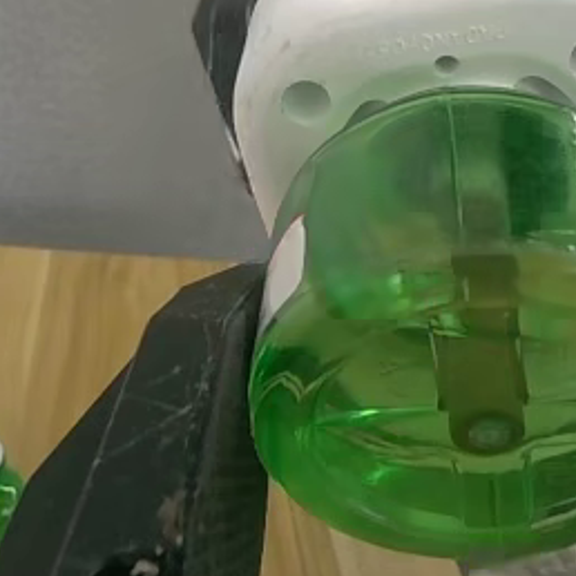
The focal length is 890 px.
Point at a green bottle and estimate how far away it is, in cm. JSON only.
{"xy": [490, 378], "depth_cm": 7.5}
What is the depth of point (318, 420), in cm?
7.6
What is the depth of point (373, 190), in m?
0.082
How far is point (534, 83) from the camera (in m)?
0.097
